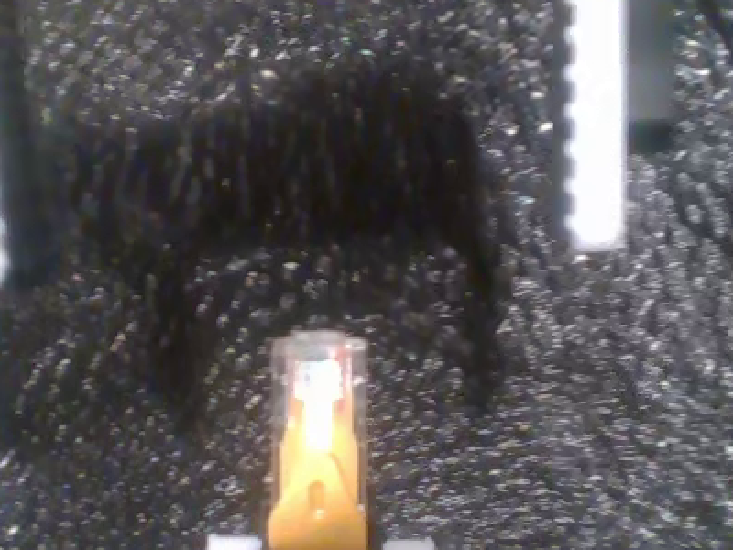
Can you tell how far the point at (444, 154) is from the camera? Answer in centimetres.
39.9 cm

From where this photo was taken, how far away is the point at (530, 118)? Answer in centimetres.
40.1 cm

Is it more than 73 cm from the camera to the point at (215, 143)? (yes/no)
no

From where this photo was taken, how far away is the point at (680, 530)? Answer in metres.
0.343 m

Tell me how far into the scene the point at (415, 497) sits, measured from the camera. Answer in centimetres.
35.5 cm

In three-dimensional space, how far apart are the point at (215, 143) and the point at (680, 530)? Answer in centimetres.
20.8 cm

